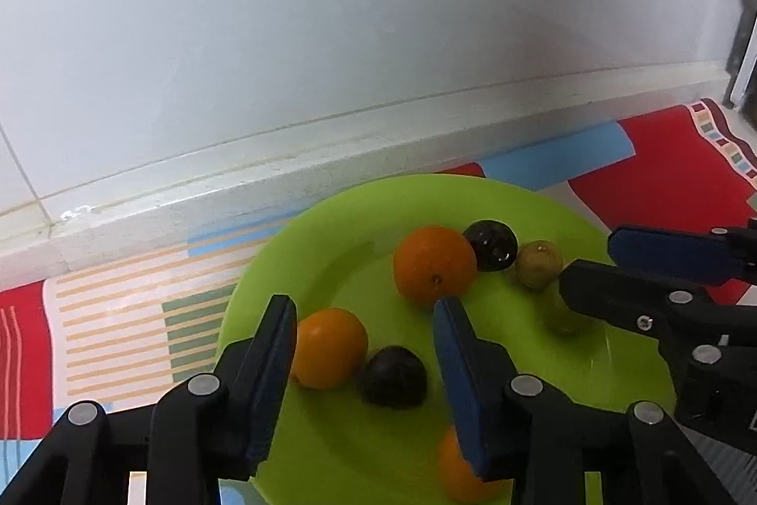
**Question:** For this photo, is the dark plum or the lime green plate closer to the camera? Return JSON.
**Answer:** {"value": "dark plum"}

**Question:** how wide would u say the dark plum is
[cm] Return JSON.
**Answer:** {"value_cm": 2.9}

